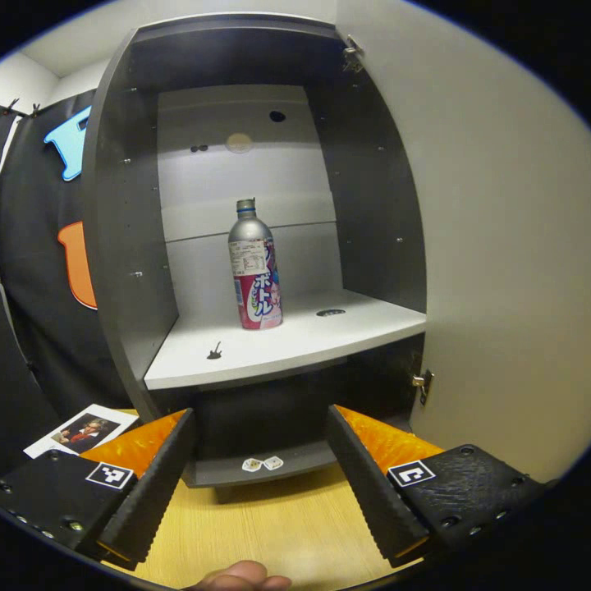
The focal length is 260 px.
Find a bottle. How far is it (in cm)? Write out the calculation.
Location: (252, 247)
Edge pixels: (232, 267), (276, 260)
Apparent span = √((276 − 232)² + (267 − 260)²) = 45 px
Actual span ≈ 5.8 cm
Depth = focal length × actual span ÷ apparent span = 260 × 5.8 ÷ 45 = 33.5 cm
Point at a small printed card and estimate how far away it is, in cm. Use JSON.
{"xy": [98, 423], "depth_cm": 40.8}
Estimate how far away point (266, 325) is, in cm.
34.7
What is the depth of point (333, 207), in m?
0.492
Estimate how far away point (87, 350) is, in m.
0.609
